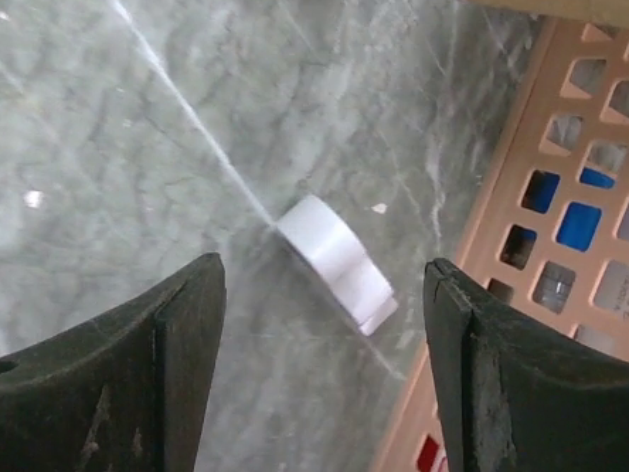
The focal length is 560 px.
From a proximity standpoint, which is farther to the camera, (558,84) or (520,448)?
(558,84)

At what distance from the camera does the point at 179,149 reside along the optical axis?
0.17 meters

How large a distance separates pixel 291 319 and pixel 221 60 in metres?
0.09

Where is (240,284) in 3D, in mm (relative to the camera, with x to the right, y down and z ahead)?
(-24, 15, 185)

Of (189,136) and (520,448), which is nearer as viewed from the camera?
(520,448)

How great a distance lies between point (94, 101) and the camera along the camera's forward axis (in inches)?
6.09

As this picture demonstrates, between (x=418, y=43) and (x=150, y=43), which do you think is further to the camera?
(x=418, y=43)

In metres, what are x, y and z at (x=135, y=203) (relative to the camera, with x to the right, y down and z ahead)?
(-0.052, -0.010, 0.166)

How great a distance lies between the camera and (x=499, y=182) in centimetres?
20.3

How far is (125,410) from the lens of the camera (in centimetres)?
8.7

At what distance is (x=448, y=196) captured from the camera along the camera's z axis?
8.08 inches

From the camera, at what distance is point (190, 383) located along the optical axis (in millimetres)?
120

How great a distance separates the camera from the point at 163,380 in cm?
10.4

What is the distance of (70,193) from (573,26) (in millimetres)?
175

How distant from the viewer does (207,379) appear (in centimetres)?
13.4

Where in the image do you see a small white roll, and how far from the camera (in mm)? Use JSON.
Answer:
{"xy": [335, 264], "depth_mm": 162}

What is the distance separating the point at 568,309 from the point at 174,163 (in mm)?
126

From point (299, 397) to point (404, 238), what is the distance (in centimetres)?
6.9
